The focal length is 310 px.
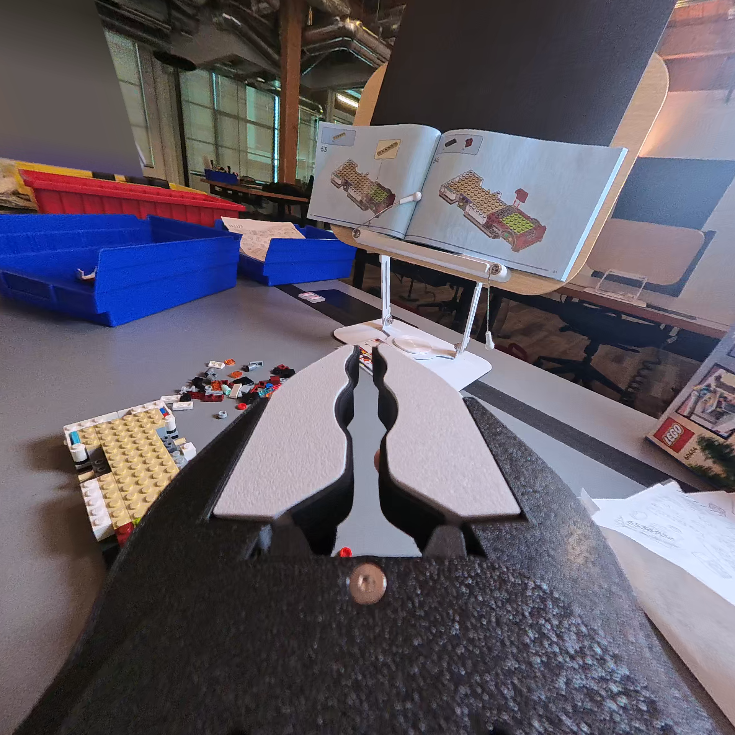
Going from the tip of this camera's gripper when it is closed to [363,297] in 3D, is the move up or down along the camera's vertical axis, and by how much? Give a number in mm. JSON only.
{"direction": "up", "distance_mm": 156}

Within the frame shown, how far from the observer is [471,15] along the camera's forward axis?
34.9 cm

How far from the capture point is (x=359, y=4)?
3.615 metres

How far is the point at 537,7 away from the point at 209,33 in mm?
6684

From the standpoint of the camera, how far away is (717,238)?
3325 mm

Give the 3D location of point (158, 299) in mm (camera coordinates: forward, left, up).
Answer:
(457, 310, 101)

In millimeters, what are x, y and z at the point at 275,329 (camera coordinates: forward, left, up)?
(484, 144, 59)

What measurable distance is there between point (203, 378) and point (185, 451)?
0.125 metres

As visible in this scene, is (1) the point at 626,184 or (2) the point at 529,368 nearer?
(2) the point at 529,368

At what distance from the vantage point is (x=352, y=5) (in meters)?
3.562

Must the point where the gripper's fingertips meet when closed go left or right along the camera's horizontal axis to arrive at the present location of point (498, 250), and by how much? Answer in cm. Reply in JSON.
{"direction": "right", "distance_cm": 14.5}

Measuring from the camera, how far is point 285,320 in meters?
0.522

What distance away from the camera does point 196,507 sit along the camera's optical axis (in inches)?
2.56

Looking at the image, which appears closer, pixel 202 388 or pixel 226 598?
pixel 226 598

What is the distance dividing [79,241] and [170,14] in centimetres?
668.2

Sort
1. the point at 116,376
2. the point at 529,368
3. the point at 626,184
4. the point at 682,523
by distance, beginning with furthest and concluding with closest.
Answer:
the point at 626,184 → the point at 529,368 → the point at 116,376 → the point at 682,523

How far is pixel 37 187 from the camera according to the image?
57.4 centimetres

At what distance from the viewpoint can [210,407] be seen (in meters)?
0.302

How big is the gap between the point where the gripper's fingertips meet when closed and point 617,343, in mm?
2183

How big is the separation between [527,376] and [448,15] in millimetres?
472

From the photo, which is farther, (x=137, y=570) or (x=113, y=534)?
(x=113, y=534)

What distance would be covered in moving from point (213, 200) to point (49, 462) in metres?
0.957

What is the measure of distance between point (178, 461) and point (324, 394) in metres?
0.183

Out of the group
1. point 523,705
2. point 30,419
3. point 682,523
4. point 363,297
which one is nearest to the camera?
point 523,705

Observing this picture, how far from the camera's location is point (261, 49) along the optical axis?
4398mm

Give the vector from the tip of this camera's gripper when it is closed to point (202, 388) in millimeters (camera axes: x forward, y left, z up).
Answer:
(176, 171, -30)

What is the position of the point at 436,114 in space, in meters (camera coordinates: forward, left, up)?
(0.372, -0.083, 0.305)
